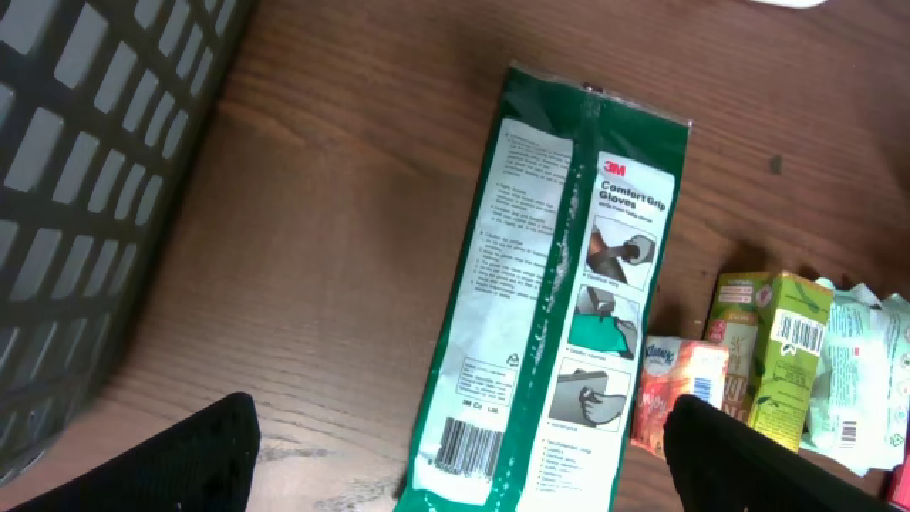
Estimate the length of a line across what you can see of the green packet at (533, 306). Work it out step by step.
Actual size ≈ 13.3 cm
Edges: (452, 287), (643, 332)
Apparent size = √((643 - 452)² + (332 - 287)²) = 196 px
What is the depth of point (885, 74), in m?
0.370
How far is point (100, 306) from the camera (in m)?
0.217
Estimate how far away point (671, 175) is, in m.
0.327
